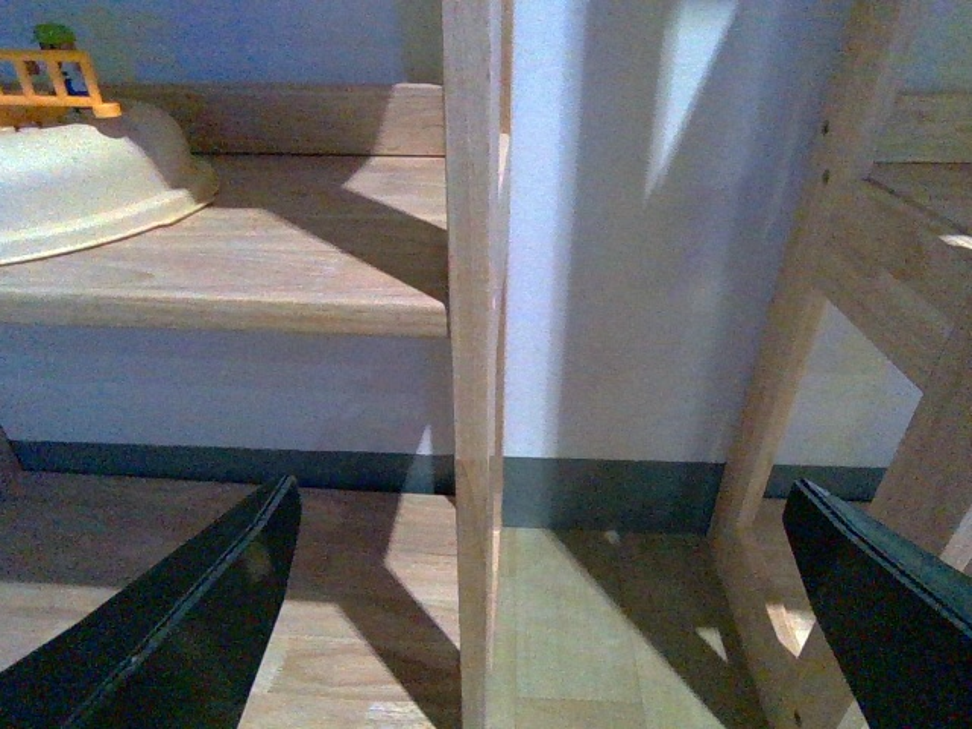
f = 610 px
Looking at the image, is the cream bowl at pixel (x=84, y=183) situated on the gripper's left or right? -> Easy: left.
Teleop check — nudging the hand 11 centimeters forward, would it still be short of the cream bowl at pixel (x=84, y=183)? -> yes
